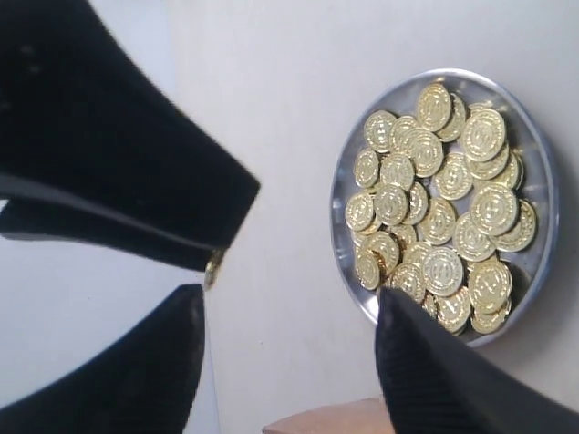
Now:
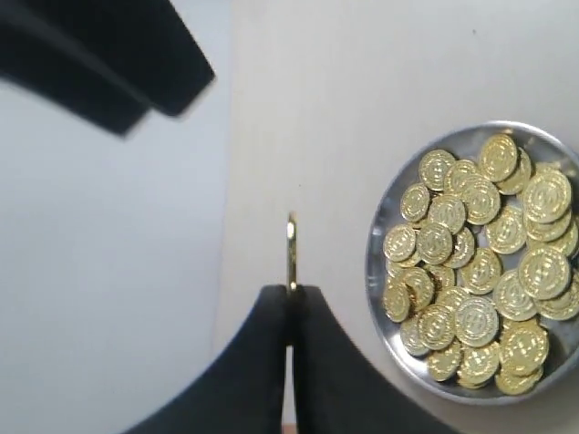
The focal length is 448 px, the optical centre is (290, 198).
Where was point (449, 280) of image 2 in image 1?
[411, 237]
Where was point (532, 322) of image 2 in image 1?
[492, 259]
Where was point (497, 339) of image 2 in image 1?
[465, 283]
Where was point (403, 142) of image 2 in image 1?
[345, 112]
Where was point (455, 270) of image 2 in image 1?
[414, 226]
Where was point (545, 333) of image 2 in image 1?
[506, 266]
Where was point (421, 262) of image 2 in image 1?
[382, 225]
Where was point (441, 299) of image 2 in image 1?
[408, 257]
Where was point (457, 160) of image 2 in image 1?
[397, 117]
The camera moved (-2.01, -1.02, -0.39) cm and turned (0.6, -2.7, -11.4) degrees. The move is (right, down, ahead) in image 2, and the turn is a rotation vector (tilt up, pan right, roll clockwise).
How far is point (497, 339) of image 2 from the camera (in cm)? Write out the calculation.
Match in image 1: (465, 283)
Lens distortion: small
With the camera's turn undone = (465, 283) rotated by (-0.6, 2.7, 11.4) degrees = (469, 325)
Shift in x = 469 - 497 = -28 px
Pixels from centre = 469 - 290 = 179 px
Depth = (focal length * move right - pixels from centre * move ahead) / shift = (448 * (-2.01) - 179 * (-0.39)) / (-28) = (-900.48 - (-69.81)) / (-28) = -830.67 / (-28) = 29.7 cm
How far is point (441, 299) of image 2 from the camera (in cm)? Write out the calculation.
Match in image 1: (408, 257)
Lens distortion: small
With the camera's turn undone = (408, 257) rotated by (-0.6, 2.7, 11.4) degrees = (416, 287)
Shift in x = 416 - 441 = -25 px
Pixels from centre = 416 - 290 = 126 px
Depth = (focal length * move right - pixels from centre * move ahead) / shift = (448 * (-2.01) - 126 * (-0.39)) / (-25) = (-900.48 - (-49.14)) / (-25) = -851.34 / (-25) = 34.1 cm
